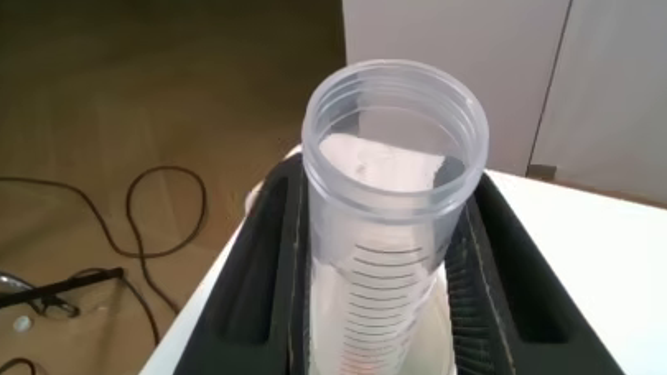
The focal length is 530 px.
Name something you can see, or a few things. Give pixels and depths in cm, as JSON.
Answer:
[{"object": "tube", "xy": [384, 257], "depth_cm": 10.5}]

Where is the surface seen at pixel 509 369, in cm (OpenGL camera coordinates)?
(2.5, -2.6, -7.5)

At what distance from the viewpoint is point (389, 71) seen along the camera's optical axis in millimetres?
106

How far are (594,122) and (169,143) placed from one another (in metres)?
1.081

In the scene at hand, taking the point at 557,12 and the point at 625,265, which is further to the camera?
the point at 557,12

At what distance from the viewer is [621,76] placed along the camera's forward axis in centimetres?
99.6

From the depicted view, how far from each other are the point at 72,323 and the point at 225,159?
55.5cm

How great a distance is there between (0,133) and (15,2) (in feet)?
2.875

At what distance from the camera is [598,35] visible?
95.3 cm

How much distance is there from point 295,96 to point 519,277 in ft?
5.044

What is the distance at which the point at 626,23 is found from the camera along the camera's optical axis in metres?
0.923

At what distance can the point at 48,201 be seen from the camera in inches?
55.32

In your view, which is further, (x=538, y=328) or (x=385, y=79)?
(x=385, y=79)

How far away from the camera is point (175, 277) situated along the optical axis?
1.210 meters

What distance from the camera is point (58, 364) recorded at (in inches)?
42.92

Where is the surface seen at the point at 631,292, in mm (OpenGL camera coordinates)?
(143, -50, -257)

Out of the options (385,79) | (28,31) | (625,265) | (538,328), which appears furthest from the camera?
(28,31)

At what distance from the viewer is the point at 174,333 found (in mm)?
265
